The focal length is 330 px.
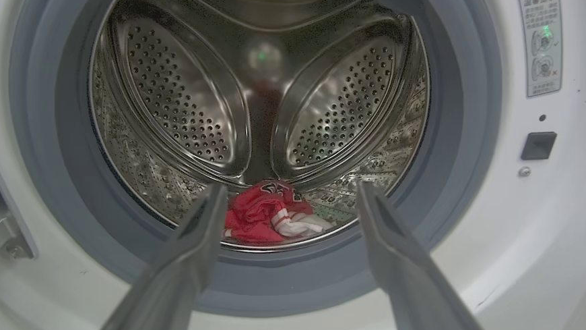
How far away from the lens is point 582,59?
21.7cm

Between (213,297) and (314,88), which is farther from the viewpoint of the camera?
(314,88)

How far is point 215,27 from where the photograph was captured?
1.796 ft

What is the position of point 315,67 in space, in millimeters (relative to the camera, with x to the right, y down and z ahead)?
(40, -175, 599)

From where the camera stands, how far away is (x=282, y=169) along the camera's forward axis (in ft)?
2.272

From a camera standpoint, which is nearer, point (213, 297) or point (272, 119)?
point (213, 297)

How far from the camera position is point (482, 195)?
26.9 cm

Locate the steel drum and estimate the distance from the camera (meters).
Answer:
(180, 88), 0.610 meters

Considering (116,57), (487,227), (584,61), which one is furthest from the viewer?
(116,57)

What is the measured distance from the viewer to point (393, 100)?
632 millimetres

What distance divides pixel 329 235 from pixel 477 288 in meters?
0.158

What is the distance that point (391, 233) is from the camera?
82 millimetres

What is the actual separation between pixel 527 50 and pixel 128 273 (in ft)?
1.136

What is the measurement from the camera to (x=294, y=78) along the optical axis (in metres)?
0.604

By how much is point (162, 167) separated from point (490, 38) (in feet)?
1.788

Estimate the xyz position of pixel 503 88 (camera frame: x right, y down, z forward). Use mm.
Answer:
(147, -53, 229)

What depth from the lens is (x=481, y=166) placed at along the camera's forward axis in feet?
0.835

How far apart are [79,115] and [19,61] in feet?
0.202
